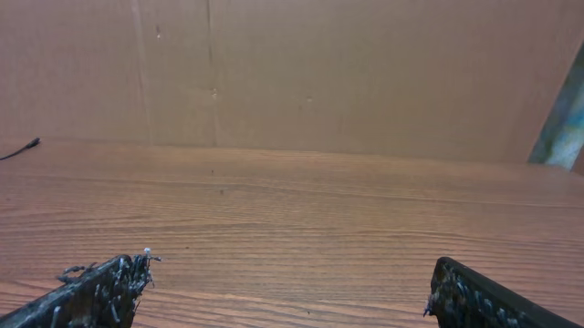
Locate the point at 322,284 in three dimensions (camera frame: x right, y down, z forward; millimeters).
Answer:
(36, 132, 318)

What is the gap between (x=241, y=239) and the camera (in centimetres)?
37.8

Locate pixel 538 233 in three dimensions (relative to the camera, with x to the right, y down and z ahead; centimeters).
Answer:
(34.9, 10.0, 41.0)

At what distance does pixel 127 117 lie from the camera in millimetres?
625

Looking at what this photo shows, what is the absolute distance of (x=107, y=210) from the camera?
0.420 metres

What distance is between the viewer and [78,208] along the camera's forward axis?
1.391 ft

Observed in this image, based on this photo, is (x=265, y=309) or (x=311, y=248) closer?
(x=265, y=309)

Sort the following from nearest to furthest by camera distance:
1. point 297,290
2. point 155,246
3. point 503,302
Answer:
1. point 503,302
2. point 297,290
3. point 155,246

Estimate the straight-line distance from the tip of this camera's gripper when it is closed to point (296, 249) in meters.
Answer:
0.281

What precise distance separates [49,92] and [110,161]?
0.222m

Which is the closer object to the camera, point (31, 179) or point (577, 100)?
point (31, 179)

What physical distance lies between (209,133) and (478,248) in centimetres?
51.6

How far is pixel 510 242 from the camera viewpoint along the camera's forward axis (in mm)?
390

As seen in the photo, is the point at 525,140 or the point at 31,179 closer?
the point at 31,179

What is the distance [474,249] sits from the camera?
37.6 centimetres

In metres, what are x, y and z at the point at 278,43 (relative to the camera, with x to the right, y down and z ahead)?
(-0.020, -0.224, 0.554)

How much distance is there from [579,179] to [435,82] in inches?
13.14

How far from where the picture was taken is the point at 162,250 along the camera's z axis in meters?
0.355

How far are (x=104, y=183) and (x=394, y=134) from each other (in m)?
0.550

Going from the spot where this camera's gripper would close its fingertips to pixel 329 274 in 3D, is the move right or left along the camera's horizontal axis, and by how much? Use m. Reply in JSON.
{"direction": "right", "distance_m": 0.046}

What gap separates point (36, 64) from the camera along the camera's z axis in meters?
0.588

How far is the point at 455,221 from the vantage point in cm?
42.7

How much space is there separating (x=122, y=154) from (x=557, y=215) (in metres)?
0.766

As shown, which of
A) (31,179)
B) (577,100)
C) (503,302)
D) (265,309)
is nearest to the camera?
(503,302)

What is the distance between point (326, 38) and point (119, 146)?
18.78 inches

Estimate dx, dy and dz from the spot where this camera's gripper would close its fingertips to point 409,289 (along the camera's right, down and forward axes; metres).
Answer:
(0.129, 0.101, 0.221)

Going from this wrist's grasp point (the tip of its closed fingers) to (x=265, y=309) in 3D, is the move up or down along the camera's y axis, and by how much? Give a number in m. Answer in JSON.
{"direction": "down", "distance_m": 0.109}
